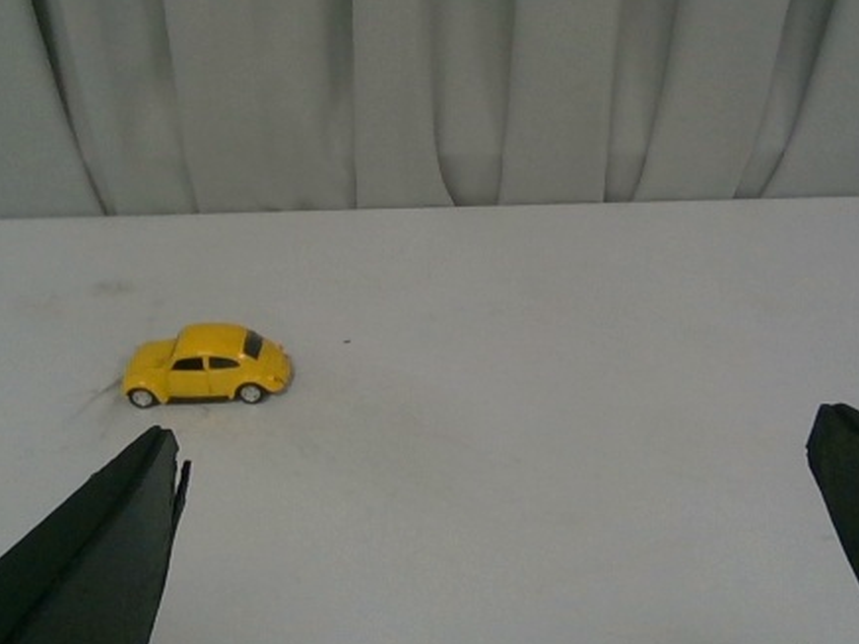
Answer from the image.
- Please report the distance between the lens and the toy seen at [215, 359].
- 455mm
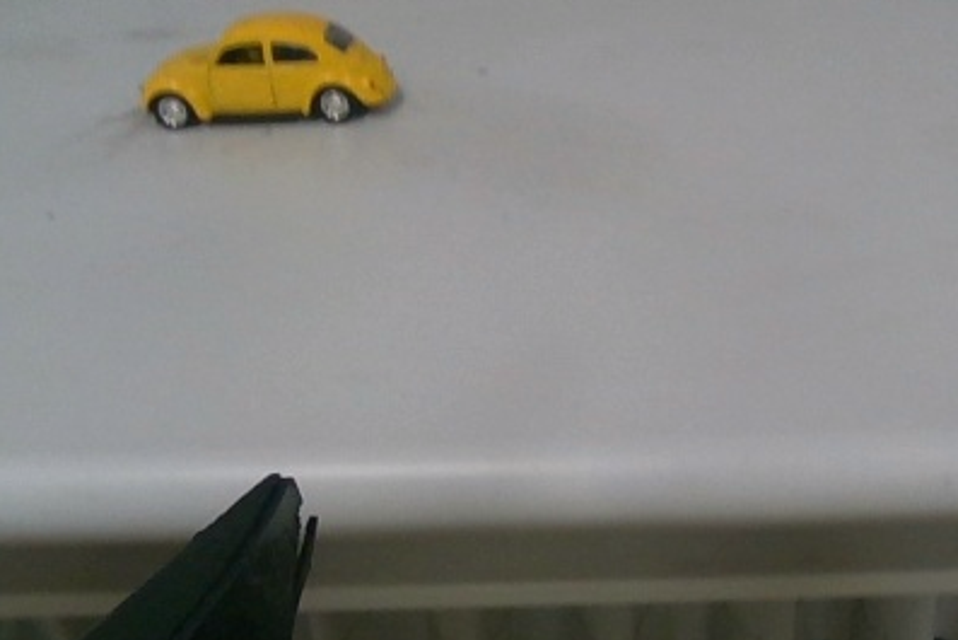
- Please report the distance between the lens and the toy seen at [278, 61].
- 460mm
